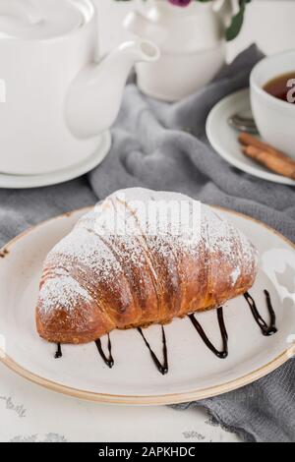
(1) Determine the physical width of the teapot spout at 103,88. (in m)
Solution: 0.040 metres
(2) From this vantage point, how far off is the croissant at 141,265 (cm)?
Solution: 76.8 centimetres
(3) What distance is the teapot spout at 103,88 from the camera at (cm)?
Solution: 92.9 centimetres
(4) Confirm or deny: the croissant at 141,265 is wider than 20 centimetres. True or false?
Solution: False
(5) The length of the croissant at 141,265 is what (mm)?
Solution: 145 millimetres
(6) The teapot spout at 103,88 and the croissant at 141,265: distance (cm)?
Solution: 21.4 centimetres
